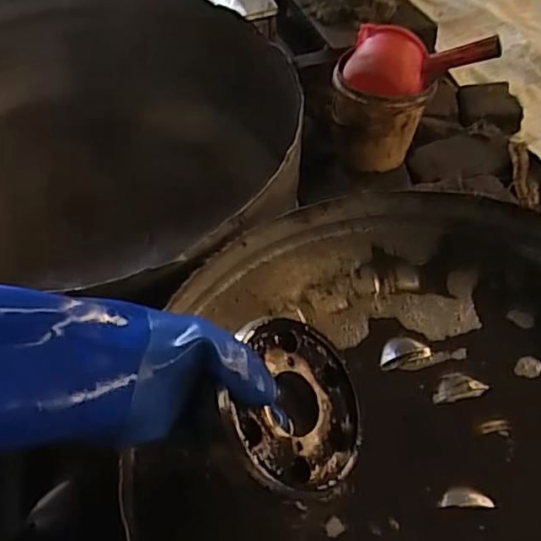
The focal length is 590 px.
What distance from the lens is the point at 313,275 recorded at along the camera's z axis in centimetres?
65.2

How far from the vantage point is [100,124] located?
3.305 feet

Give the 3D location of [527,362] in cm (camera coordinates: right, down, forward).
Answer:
(25.3, 9.1, 58.6)

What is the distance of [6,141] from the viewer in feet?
3.24

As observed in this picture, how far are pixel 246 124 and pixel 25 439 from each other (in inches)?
27.69

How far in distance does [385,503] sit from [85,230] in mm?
659

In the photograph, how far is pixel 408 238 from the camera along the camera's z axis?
26.88 inches

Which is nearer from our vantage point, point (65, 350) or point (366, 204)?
point (65, 350)

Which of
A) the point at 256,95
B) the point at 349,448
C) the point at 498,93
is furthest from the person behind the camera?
the point at 498,93

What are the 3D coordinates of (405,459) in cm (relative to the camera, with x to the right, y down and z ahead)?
(12.0, 16.8, 52.1)

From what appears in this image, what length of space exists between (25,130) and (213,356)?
0.79m

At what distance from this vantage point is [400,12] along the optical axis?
1330 millimetres

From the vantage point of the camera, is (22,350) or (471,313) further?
(471,313)

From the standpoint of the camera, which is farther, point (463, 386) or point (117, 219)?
point (117, 219)

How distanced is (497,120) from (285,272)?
0.81 meters

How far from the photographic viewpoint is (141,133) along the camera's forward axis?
1005 mm

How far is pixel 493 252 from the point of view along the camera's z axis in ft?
2.17

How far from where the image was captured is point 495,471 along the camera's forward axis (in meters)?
0.52

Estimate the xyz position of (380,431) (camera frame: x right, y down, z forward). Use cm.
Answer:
(9.9, 14.6, 53.1)

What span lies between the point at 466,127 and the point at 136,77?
68.5 cm

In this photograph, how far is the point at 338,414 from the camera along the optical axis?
44.7 cm

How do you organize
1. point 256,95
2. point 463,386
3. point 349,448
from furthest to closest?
point 256,95 → point 463,386 → point 349,448

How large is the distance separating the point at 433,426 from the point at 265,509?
17.2cm
